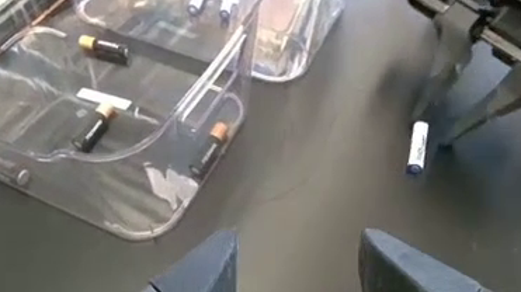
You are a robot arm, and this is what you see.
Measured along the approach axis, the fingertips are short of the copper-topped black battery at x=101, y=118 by 0.243 m.
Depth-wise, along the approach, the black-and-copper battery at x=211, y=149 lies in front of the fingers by 0.213 m.
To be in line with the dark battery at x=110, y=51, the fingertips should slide 0.135 m left.
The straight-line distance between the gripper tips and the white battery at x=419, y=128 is 0.264 m.
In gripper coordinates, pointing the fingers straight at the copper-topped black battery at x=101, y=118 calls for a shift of 0.129 m left and 0.024 m down.
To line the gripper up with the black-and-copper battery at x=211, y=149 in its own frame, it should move 0.043 m left and 0.040 m down.
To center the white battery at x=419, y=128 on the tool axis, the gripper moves 0.111 m right and 0.030 m down.
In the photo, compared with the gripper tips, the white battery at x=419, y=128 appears higher.
